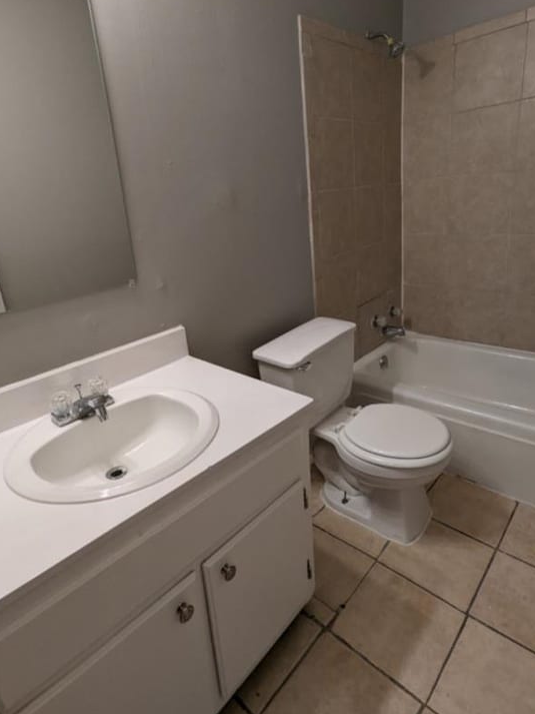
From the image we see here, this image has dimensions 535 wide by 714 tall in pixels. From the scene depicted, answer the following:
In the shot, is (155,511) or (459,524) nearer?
(155,511)

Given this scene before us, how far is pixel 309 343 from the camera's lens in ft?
5.25

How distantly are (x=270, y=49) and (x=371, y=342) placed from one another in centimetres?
147

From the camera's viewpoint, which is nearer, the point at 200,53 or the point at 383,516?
the point at 200,53

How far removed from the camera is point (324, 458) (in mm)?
1866

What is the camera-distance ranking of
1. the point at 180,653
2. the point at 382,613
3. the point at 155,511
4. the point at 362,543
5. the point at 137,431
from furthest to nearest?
the point at 362,543 > the point at 382,613 > the point at 137,431 > the point at 180,653 > the point at 155,511

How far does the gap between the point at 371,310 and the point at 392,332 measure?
188mm

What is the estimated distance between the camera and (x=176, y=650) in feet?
2.96

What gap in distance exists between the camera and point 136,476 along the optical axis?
82 cm

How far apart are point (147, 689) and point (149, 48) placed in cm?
154

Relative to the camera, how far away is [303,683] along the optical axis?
123 centimetres

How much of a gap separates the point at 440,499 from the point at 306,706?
3.12 feet

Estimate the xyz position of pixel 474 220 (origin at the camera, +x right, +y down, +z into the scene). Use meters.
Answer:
(1.06, -0.70, 2.16)

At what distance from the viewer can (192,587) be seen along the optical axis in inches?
35.4

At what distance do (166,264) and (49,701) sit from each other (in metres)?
1.03

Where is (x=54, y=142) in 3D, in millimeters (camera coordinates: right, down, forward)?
(-531, -534, 1021)

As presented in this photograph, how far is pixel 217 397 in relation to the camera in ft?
3.67

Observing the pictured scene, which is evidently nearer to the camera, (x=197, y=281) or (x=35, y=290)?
(x=35, y=290)

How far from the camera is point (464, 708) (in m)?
1.15

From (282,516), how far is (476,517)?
102 cm

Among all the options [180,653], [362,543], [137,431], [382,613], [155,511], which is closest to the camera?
[155,511]

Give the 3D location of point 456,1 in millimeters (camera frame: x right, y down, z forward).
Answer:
(881, -1658, 1912)

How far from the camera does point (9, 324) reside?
1.03 metres
